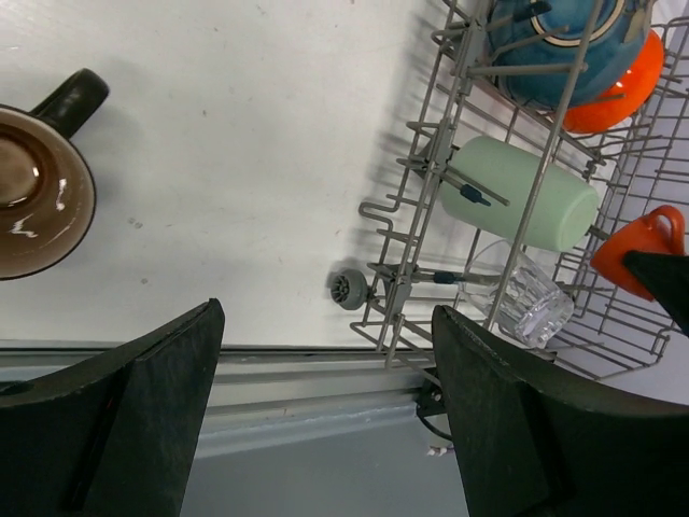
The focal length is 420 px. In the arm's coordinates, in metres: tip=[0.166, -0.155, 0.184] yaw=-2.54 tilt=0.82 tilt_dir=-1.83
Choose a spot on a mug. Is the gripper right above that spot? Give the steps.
Mug: pixel (28, 206)
Going straight down, the gripper lands at: (166, 207)
Offset right in the image: about -0.073 m
Offset up in the image: about 0.015 m
Image right, in the arm's axes = (cos(yaw), sin(yaw)) = (cos(-2.54), sin(-2.54)) = (-0.824, -0.566)
Image up, in the arm's axes = (-sin(yaw), cos(yaw)) = (0.566, -0.824)
Move = offset right * image right + offset up * image up = -0.073 * (-0.824, -0.566) + 0.015 * (0.566, -0.824) = (0.069, 0.029) m
New position = tip + move = (0.166, -0.155) + (0.069, 0.029) = (0.235, -0.126) m
Length of the move = sqrt(0.069^2 + 0.029^2) = 0.075 m
Lined up (within 0.02 m)? 0.075 >= 0.02, so no
